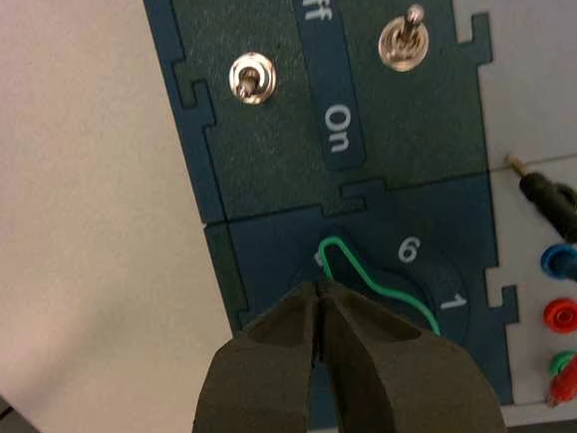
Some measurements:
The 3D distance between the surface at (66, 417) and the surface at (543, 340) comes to 31.8 cm.
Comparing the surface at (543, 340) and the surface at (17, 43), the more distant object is the surface at (17, 43).
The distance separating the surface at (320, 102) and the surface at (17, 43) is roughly 20.1 cm.
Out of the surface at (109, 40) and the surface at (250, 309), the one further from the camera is the surface at (109, 40).
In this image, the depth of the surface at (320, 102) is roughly 15.3 cm.
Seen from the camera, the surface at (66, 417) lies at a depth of 31.1 cm.
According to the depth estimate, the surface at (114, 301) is 28.2 cm from the camera.
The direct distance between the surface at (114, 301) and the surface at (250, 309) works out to 14.7 cm.
